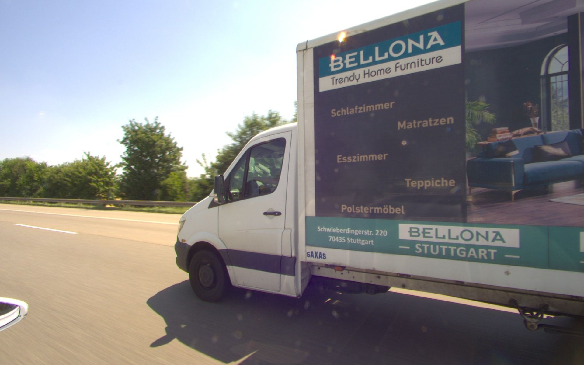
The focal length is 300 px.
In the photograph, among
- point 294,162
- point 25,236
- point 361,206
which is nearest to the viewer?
point 361,206

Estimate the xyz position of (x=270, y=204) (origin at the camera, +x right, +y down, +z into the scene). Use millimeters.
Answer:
(-254, 188, 3475)

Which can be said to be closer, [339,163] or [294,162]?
[339,163]

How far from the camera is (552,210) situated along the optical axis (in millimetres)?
2077

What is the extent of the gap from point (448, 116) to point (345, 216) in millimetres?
1250

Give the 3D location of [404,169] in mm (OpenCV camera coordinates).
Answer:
(971, -155, 2591)

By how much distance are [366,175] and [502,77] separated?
1.31 metres

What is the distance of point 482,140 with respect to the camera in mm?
2300

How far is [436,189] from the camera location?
96.8 inches

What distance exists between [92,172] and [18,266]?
31.7 m

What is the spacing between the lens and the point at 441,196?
244 cm

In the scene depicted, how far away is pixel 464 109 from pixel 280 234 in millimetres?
2128

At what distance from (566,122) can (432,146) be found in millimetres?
847

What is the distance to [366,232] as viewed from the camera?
298 centimetres

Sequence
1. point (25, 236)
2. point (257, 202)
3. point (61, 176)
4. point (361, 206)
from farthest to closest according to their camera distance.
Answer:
point (61, 176) > point (25, 236) > point (257, 202) > point (361, 206)

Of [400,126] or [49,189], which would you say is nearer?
[400,126]

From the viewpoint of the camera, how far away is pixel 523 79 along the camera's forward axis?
2.18m

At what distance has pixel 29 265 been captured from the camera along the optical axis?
6145mm

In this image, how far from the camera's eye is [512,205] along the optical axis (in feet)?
7.20

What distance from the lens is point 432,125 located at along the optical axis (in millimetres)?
2476

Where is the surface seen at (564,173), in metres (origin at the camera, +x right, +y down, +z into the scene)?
(1.87, -0.10, 2.05)

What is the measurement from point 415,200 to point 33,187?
2034 inches

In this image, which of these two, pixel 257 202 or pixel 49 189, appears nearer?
pixel 257 202
